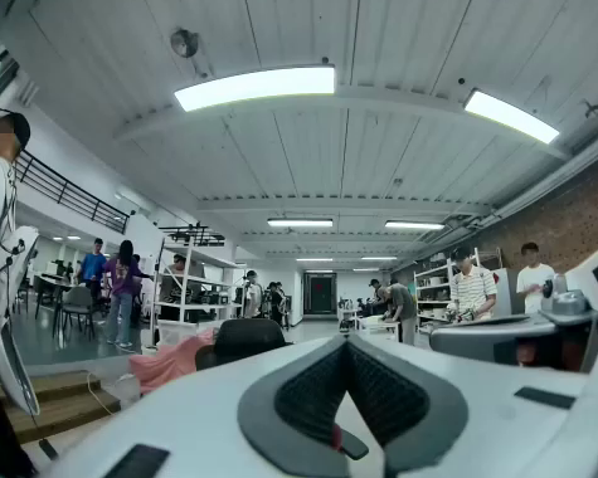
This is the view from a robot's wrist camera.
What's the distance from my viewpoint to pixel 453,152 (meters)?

about 1.765 m

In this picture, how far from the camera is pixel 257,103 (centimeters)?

about 143.3 cm

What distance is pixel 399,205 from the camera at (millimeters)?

about 2973 mm

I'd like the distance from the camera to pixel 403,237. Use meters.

about 4.272 m

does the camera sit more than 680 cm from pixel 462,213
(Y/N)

N

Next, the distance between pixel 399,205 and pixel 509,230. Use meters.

about 2.249 m

